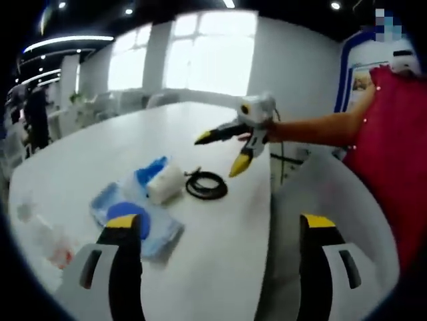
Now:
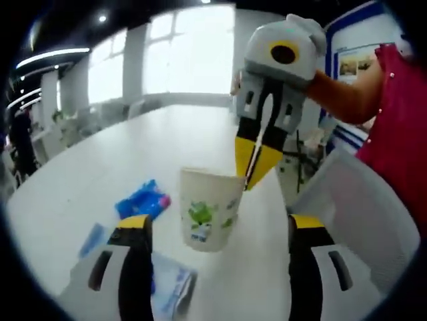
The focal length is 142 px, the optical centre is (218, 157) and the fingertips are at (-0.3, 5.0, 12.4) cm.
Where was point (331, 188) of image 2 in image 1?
[309, 181]
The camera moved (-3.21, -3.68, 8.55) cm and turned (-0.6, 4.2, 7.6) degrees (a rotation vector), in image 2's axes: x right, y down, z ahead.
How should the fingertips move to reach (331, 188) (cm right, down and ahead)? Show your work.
Match in image 1: (309, 181)
Lens distortion: too large to triangulate
Depth ~ 21.9 cm
Right of the camera ~ 23.4 cm
Down from the camera ~ 6.4 cm
From the fingertips = (right, down, depth) - fingertips = (23.4, 6.4, 21.9) - (-0.3, 5.0, 12.4) = (23.7, 1.4, 9.5) cm
Between the fingers? no
